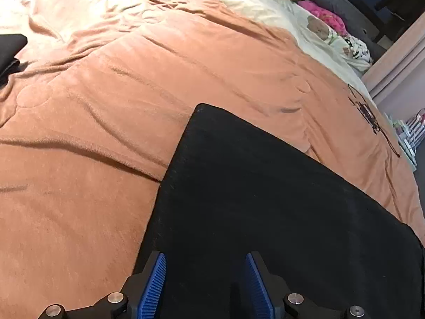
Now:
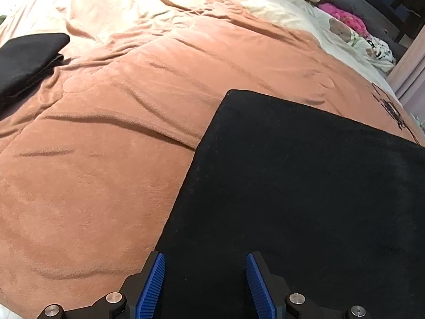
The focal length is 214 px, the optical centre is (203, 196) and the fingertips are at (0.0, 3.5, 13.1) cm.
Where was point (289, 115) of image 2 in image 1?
[261, 144]
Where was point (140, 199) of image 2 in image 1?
[102, 247]
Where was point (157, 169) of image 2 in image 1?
[118, 209]
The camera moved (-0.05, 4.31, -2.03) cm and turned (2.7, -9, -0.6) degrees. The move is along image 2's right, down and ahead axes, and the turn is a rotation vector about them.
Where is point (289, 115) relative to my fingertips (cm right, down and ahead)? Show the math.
Same point in image 1: (261, 144)
Lens distortion: too large to triangulate
Depth ~ 21.8 cm
Right of the camera ~ 9.7 cm
Down from the camera ~ -9.3 cm
From the fingertips = (right, down, depth) - fingertips = (9.7, -9.3, 21.8) - (0.0, 3.5, 13.1) = (9.7, -12.8, 8.7) cm
Would closing now pinch that exact spot? no
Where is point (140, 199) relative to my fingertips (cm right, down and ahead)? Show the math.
Same point in image 1: (102, 247)
Lens distortion: too large to triangulate
Depth ~ 17.5 cm
Right of the camera ~ -5.3 cm
Down from the camera ~ 0.2 cm
From the fingertips = (right, down, depth) - fingertips = (-5.3, 0.2, 17.5) - (0.0, 3.5, 13.1) = (-5.3, -3.3, 4.4) cm
Would closing now pinch that exact spot? no
